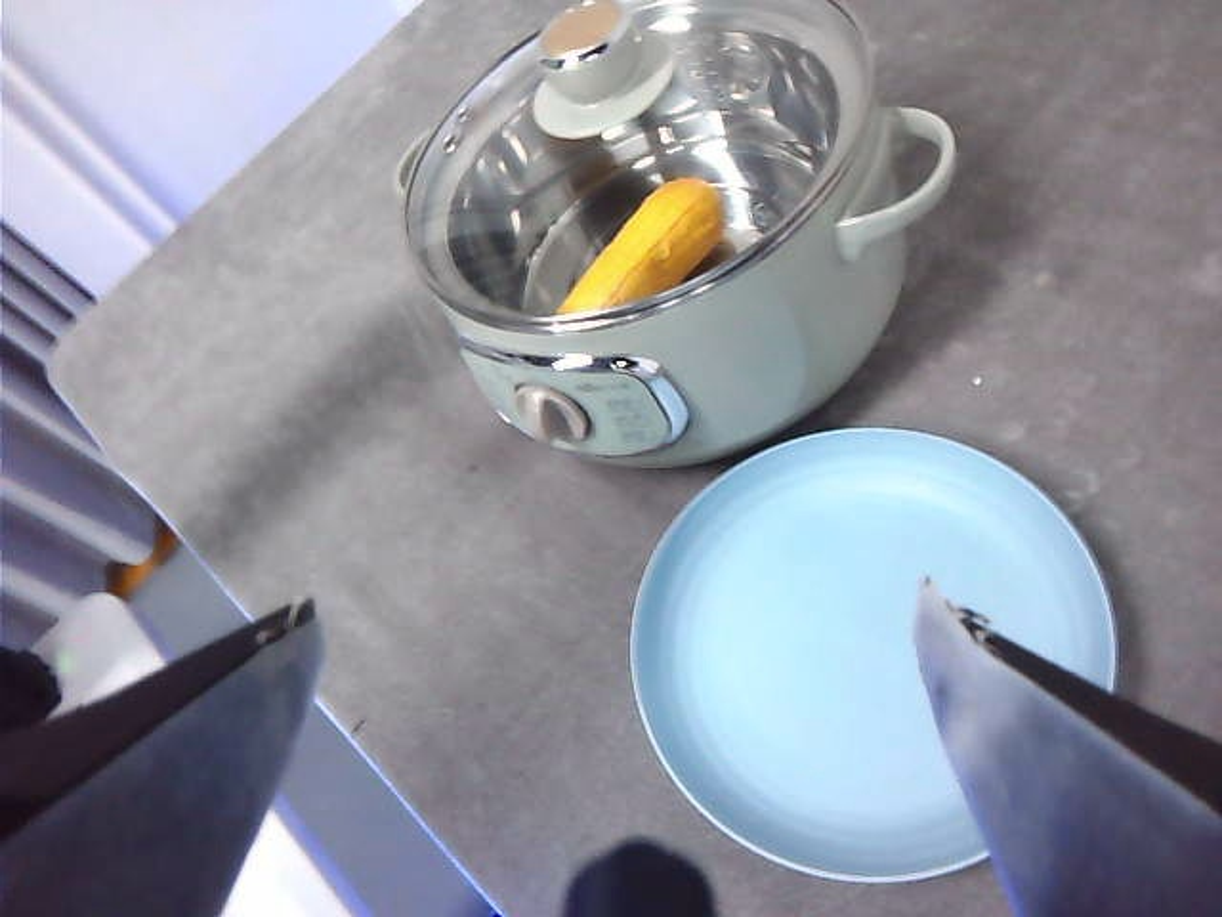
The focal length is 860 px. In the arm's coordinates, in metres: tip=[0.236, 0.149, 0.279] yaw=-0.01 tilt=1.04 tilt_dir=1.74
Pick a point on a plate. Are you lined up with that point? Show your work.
Plate: pixel (783, 702)
Going straight down, the gripper lands at: (818, 914)
Offset right in the picture ≈ -0.003 m
Offset up in the picture ≈ 0.082 m
Picture right, in the arm's axes = (cos(yaw), sin(yaw)) = (cos(-0.01), sin(-0.01)) = (1.000, -0.010)
Picture up, in the arm's axes = (-sin(yaw), cos(yaw)) = (0.010, 1.000)
Move = offset right * picture right + offset up * picture up = -0.003 * (1.000, -0.010) + 0.082 * (0.010, 1.000) = (-0.002, 0.082) m
New position = tip + move = (0.236, 0.149) + (-0.002, 0.082) = (0.234, 0.231) m
Distance to move = sqrt((-0.002)^2 + 0.082^2) = 0.082 m
Lined up (within 0.02 m)? 0.082 >= 0.02, so no
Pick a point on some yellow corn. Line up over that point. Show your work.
Yellow corn: pixel (673, 230)
Going straight down, the gripper lands at: (818, 914)
Offset right in the picture ≈ -0.025 m
Offset up in the picture ≈ 0.310 m
Picture right, in the arm's axes = (cos(yaw), sin(yaw)) = (cos(-0.01), sin(-0.01)) = (1.000, -0.010)
Picture up, in the arm's axes = (-sin(yaw), cos(yaw)) = (0.010, 1.000)
Move = offset right * picture right + offset up * picture up = -0.025 * (1.000, -0.010) + 0.310 * (0.010, 1.000) = (-0.022, 0.310) m
New position = tip + move = (0.236, 0.149) + (-0.022, 0.310) = (0.214, 0.459) m
Distance to move = sqrt((-0.022)^2 + 0.310^2) = 0.311 m
Lined up to begin with (within 0.02 m)? 0.311 >= 0.02, so no
